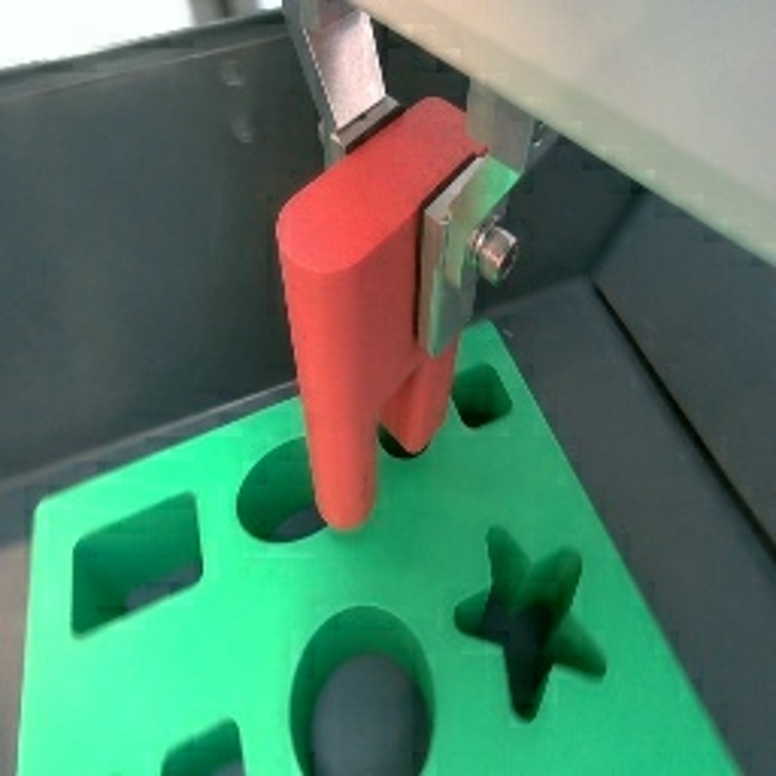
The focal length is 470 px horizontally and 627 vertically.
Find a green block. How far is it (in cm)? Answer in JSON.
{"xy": [489, 525], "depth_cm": 20.1}
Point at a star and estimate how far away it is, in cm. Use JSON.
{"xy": [525, 607], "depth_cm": 22.5}
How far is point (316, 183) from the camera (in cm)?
11.2
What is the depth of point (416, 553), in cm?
19.6
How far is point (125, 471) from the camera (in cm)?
21.7
